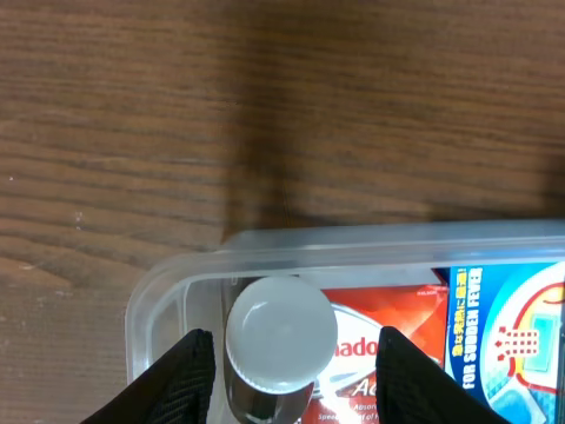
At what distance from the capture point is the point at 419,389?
0.066 meters

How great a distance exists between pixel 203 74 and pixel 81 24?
0.214ft

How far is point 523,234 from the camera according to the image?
203mm

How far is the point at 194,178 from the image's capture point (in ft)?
0.661

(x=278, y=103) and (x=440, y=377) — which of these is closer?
(x=440, y=377)

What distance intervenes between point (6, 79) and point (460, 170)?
24.1cm

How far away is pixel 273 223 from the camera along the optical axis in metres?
0.205

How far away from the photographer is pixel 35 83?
0.637ft

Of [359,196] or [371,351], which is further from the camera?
[359,196]

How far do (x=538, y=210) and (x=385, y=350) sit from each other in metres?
0.171

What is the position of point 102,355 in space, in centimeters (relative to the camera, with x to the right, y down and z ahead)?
(-10.0, 8.0, 21.2)

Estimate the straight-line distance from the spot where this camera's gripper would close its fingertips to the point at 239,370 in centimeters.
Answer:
1.3

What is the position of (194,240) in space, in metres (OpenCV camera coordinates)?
(-0.047, 0.015, 0.205)

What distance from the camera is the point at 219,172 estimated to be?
201mm

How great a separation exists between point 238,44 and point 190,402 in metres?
0.170

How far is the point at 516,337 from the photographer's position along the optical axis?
18.0 cm

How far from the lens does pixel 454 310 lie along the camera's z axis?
0.176 meters

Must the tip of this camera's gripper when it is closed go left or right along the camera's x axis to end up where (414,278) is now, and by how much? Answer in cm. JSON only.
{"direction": "right", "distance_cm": 6.1}

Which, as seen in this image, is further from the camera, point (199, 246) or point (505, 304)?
point (199, 246)

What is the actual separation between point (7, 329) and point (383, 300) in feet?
0.660

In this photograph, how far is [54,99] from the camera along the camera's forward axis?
0.195m

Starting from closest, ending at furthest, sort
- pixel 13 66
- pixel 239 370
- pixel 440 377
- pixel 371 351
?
pixel 440 377 → pixel 239 370 → pixel 371 351 → pixel 13 66

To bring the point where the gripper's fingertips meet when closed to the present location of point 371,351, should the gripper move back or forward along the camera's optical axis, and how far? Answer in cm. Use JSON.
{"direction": "forward", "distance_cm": 7.7}

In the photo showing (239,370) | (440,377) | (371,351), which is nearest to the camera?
(440,377)

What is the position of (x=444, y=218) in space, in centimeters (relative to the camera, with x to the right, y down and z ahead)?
(8.8, 0.4, 20.7)

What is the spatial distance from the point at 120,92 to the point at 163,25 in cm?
4.0

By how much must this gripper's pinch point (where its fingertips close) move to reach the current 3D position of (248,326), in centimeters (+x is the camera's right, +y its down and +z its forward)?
(-0.8, -0.4, 0.3)
